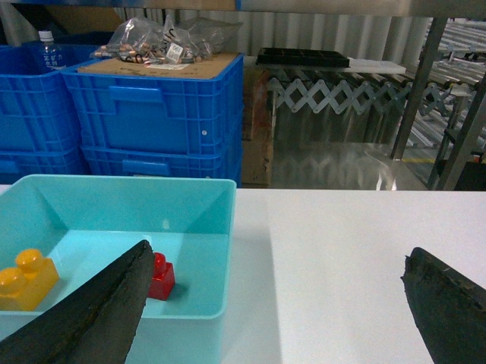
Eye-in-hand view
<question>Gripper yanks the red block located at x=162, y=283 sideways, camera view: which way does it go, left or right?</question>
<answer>right</answer>
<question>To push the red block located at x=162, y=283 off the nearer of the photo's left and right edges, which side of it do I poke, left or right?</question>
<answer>right</answer>
